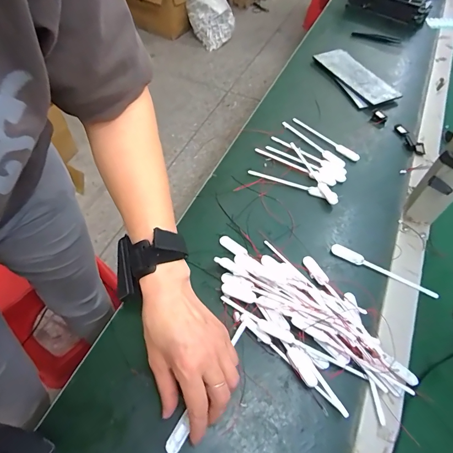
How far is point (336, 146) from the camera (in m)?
0.593
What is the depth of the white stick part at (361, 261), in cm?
44.8
